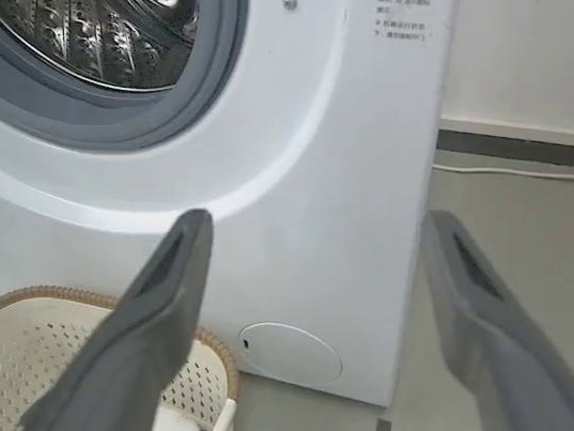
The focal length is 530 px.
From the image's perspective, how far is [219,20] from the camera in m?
0.345

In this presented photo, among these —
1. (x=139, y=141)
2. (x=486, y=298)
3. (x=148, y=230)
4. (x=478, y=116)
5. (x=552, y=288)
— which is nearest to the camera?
(x=486, y=298)

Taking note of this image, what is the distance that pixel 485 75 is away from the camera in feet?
2.753

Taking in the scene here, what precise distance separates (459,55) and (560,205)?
0.295 metres

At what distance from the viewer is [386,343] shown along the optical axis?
0.493m

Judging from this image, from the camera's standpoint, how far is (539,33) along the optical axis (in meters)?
0.770

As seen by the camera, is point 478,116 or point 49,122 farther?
point 478,116

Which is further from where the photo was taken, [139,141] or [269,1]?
[139,141]

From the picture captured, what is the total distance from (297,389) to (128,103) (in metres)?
0.376

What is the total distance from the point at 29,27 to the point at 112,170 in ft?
0.641

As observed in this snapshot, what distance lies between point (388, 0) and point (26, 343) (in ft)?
1.698

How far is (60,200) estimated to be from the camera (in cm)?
52.3

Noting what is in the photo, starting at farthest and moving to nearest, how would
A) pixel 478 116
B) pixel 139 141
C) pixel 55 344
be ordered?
pixel 478 116 → pixel 55 344 → pixel 139 141

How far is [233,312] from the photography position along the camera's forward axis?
1.741 ft

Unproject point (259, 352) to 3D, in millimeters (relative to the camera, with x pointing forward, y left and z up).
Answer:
(569, 30, -146)

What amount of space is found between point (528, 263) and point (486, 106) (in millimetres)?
285

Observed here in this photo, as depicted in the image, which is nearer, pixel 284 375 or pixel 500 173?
pixel 284 375

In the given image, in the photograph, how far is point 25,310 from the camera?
561 millimetres

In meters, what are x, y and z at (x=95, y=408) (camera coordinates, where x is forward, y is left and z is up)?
(0.069, 0.025, -0.025)

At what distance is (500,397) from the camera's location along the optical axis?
0.245 ft

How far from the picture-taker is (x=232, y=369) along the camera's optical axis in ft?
1.565

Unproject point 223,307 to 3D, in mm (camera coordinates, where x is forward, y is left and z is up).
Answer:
(531, 63, -92)

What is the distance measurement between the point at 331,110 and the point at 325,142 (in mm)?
26
